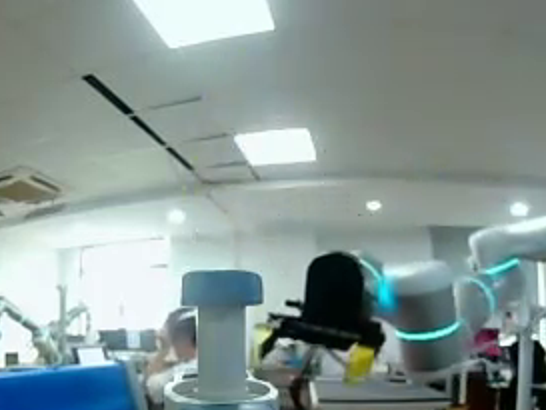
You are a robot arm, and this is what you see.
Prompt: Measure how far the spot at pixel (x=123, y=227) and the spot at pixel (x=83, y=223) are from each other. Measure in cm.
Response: That's roughly 55.0 cm.

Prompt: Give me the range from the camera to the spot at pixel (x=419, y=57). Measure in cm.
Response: Approximately 241.6 cm.

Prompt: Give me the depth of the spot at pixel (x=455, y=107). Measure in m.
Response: 2.918 m.

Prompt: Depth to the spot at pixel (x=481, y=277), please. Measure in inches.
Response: About 30.4 in.

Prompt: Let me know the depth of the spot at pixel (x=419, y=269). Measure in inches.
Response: Estimated at 23.0 in.

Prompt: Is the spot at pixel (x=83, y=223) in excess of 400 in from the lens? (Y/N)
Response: N

